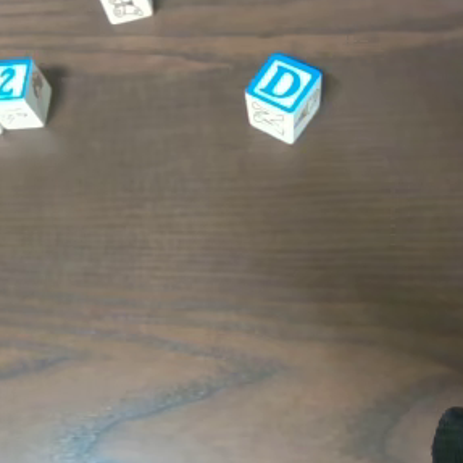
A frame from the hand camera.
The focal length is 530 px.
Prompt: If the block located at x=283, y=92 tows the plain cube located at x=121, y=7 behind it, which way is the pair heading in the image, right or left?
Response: right

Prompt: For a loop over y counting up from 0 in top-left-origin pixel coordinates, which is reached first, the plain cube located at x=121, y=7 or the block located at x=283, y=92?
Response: the plain cube

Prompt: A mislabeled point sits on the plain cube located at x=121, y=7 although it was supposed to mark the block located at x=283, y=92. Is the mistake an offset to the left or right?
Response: left

